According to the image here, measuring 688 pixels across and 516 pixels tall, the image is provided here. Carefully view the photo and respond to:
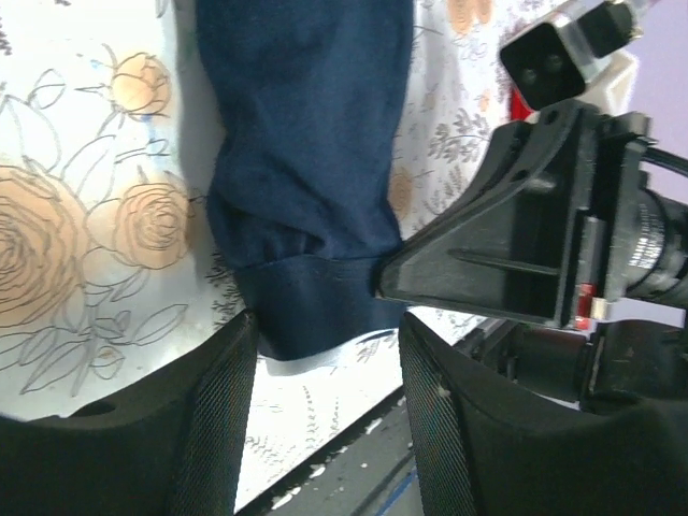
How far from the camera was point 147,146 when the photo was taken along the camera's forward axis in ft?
0.435

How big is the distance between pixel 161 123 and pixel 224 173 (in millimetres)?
23

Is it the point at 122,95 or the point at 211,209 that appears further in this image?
the point at 211,209

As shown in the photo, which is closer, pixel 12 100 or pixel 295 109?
pixel 12 100

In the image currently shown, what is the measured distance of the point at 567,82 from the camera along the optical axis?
0.237 m

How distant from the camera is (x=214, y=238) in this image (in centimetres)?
15.2

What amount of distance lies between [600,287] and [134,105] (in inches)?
7.47

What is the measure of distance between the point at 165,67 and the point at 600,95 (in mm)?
214

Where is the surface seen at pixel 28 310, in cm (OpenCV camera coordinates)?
(-7.8, 1.3, 11.1)

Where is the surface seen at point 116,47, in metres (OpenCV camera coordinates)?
(-0.061, -0.056, 0.122)

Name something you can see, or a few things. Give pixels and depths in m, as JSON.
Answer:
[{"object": "navy underwear", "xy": [309, 161], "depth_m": 0.151}]

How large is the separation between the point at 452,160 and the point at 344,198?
16.4cm

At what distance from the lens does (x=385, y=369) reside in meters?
0.263

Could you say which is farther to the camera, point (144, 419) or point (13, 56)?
point (13, 56)

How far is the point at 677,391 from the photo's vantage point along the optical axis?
1.119 feet

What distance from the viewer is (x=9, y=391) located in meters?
0.110

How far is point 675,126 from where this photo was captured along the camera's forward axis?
0.582 meters

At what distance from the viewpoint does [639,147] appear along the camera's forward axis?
199 mm
